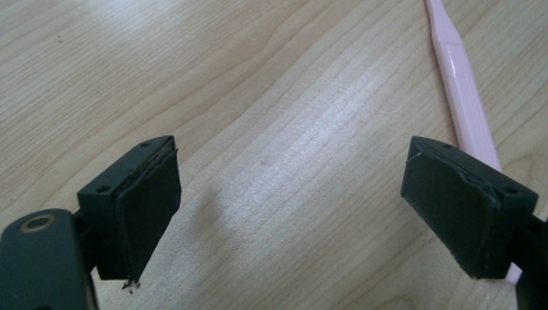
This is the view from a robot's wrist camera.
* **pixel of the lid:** lid not found
